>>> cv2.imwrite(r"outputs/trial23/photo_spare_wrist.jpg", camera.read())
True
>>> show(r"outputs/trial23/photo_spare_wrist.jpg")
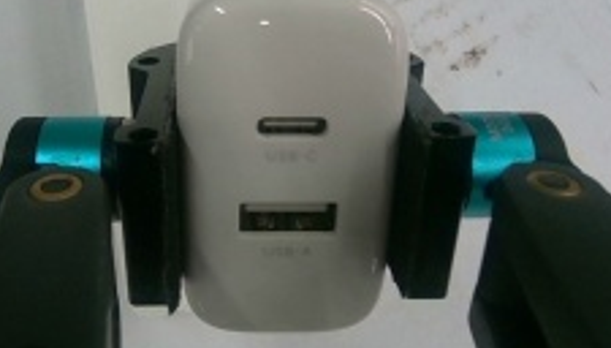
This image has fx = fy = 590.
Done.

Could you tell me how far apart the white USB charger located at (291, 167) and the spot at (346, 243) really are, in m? about 0.016 m
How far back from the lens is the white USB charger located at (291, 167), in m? about 0.085 m
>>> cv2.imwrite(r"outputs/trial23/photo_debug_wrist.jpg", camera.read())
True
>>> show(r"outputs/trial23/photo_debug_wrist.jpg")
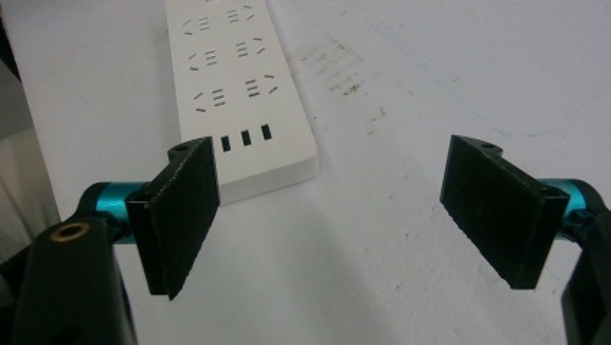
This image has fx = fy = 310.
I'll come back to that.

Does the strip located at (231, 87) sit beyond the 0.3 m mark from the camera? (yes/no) no
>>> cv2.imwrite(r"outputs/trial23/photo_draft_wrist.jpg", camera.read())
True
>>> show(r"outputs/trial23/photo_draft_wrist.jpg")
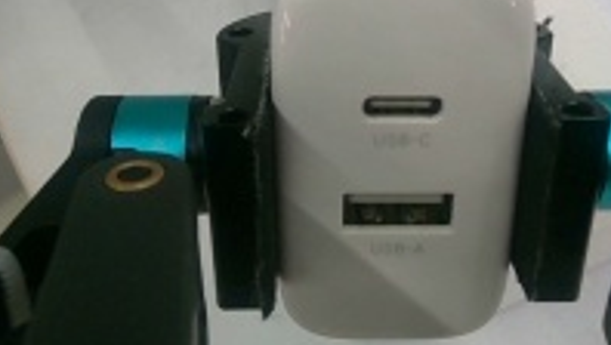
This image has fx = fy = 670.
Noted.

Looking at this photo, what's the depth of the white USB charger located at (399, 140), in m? about 0.086 m
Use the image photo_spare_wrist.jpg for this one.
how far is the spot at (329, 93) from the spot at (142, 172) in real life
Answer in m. about 0.028 m
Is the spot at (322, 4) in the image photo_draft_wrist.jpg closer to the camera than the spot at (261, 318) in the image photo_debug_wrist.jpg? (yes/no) yes
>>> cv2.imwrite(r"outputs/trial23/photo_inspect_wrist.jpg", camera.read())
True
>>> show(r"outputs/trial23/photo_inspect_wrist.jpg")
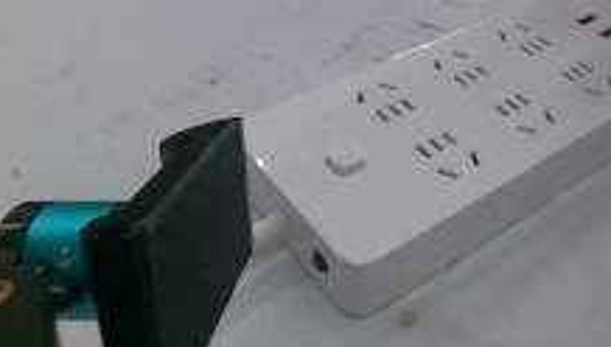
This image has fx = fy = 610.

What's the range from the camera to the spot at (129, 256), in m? about 0.074 m
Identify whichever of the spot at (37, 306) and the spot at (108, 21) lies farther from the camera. the spot at (108, 21)
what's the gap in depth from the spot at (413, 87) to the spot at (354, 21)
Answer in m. about 0.097 m
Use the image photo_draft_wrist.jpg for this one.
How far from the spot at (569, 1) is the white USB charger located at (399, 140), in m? about 0.140 m
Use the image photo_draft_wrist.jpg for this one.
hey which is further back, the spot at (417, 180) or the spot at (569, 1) the spot at (569, 1)
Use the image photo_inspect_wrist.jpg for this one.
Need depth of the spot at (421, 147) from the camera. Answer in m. about 0.227 m
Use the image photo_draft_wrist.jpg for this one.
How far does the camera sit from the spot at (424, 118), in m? about 0.085 m
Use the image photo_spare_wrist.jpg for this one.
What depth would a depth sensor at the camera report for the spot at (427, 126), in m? about 0.085 m
